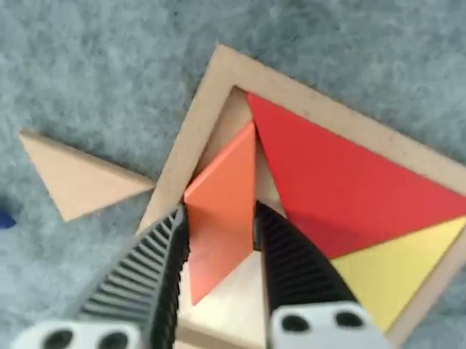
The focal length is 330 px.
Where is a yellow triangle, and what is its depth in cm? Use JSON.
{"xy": [386, 270], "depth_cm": 13.9}
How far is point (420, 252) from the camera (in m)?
0.137
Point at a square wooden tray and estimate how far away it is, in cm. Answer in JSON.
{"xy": [195, 134], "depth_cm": 11.7}
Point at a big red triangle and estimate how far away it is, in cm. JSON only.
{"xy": [342, 182], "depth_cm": 12.5}
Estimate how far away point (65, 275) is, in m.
0.139
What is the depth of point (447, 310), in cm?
15.4
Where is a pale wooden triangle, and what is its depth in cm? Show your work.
Pixel: (73, 178)
Edges: (63, 219), (89, 154)
Apparent span = √((89 − 63)² + (219 − 154)²) = 70 px
Real span ≈ 2.6 cm
Depth = focal length × real span ÷ apparent span = 330 × 2.6 ÷ 70 = 12.3 cm
